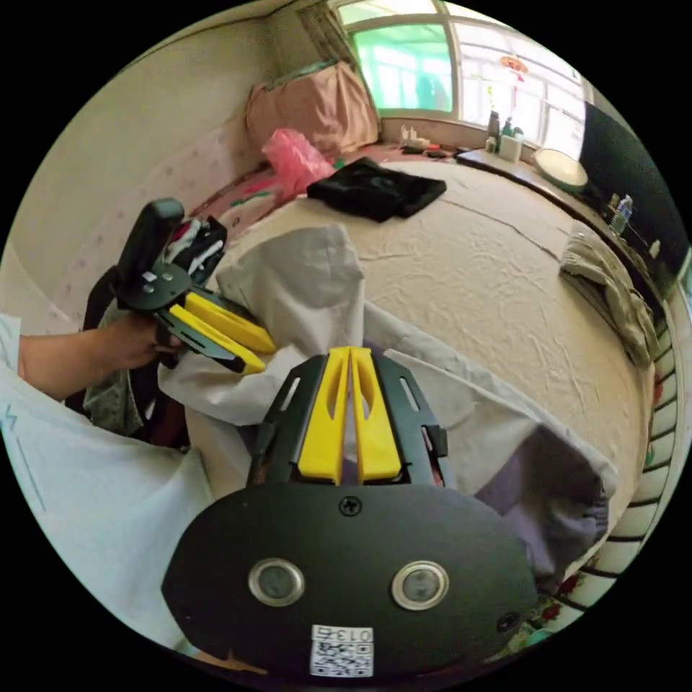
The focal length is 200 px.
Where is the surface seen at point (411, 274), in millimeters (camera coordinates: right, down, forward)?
(114, -135, 328)

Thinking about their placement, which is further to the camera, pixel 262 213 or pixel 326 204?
pixel 262 213

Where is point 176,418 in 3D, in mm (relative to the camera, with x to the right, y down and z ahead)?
(-442, 175, 395)

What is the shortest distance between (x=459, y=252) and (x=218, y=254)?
26.65 inches

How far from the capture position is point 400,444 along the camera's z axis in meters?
0.066

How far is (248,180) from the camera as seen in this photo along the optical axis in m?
1.273

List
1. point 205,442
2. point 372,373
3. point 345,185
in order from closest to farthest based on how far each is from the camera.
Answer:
1. point 372,373
2. point 205,442
3. point 345,185

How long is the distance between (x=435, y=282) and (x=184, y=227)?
0.720 meters

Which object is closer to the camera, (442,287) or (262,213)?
(442,287)

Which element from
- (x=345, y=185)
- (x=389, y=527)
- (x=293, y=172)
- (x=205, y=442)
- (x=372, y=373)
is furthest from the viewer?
(x=293, y=172)

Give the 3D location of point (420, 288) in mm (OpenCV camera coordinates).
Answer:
(122, -103, 311)

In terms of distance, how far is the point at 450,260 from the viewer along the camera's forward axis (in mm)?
328

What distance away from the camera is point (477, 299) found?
0.935ft

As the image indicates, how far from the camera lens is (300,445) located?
6.6 cm

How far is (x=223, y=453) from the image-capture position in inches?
9.49

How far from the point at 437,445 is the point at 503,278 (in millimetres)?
384

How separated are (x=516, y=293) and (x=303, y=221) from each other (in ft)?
1.705

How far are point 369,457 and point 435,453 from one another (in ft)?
0.080

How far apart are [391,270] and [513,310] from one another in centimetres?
22.6

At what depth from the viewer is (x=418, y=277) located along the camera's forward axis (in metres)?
0.322

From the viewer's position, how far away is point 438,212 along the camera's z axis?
0.402m

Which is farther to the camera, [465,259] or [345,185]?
[345,185]

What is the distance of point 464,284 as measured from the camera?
0.301 m
